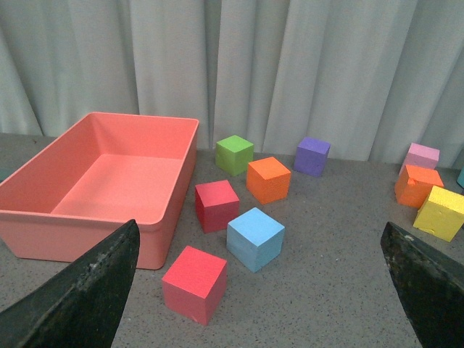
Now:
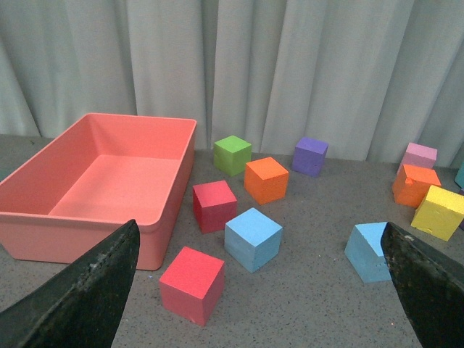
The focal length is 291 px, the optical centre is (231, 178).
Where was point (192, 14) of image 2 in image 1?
[195, 14]
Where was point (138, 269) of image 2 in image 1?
[140, 268]
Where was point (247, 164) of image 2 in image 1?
[249, 163]
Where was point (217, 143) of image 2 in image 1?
[219, 142]
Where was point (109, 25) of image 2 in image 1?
[112, 25]
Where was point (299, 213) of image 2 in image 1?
[301, 213]
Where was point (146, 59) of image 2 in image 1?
[148, 58]
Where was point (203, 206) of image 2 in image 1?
[205, 205]
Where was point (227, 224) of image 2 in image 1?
[229, 223]
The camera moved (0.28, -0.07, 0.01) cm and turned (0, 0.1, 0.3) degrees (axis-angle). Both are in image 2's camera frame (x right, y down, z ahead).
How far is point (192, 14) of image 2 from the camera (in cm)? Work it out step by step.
Match in image 1: (195, 14)
Lens distortion: small
Corrected for the turn = (195, 14) rotated by (0, -0.1, -0.3) degrees = (194, 14)
Parallax in x = 194 - 192 = 2 px, too small to triangulate
Depth ≈ 56.9 cm
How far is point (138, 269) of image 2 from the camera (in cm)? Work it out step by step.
Match in image 1: (140, 268)
Lens distortion: small
Corrected for the turn = (140, 268) rotated by (0, -0.1, -0.3) degrees = (140, 269)
Parallax in x = 140 - 138 = 2 px, too small to triangulate
Depth ≈ 41.9 cm
